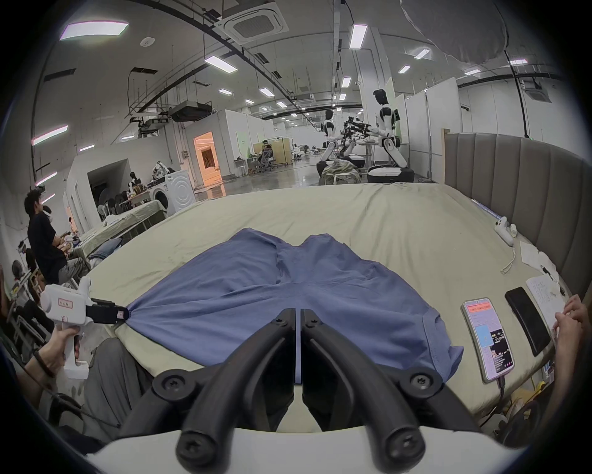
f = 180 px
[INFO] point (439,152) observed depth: 2.07m
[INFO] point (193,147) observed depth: 6.52m
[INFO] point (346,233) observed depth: 0.55m
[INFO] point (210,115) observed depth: 5.81m
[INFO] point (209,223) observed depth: 0.86m
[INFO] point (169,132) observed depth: 5.47m
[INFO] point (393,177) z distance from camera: 2.13m
